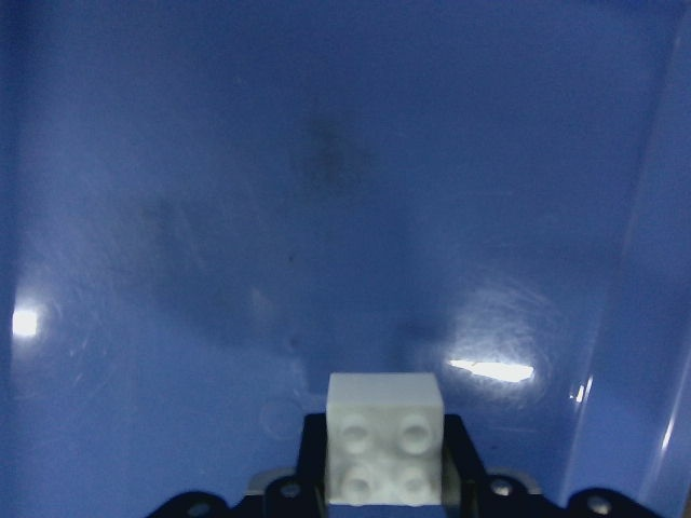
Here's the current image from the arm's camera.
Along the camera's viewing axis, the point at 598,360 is 18.0 centimeters out.
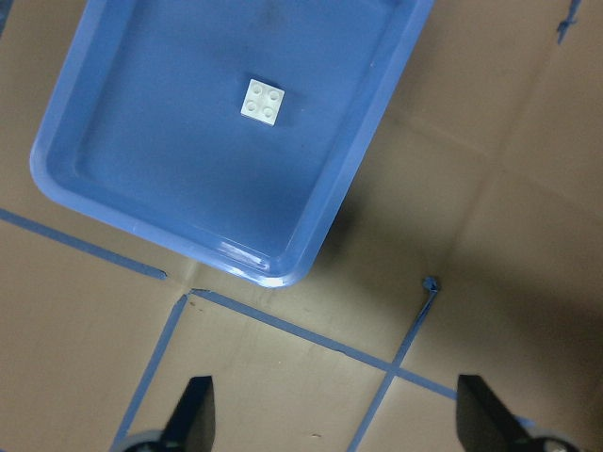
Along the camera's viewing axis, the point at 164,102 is 40.7 centimeters out.
